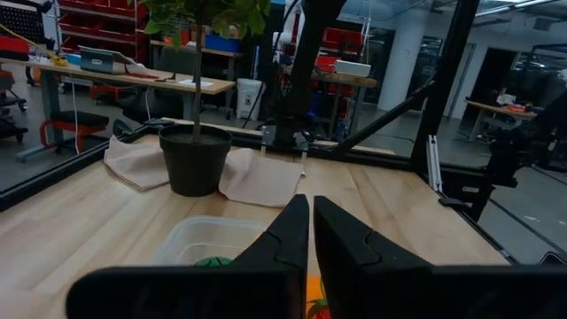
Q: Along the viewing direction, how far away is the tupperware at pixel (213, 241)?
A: about 0.28 metres
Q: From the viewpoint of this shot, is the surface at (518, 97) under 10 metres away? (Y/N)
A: Y
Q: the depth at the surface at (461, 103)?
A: about 5.36 metres
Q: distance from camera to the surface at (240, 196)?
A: about 0.50 metres
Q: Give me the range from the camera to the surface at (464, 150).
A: about 4.46 metres
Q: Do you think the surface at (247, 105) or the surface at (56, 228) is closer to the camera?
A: the surface at (56, 228)
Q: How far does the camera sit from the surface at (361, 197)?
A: about 0.58 metres
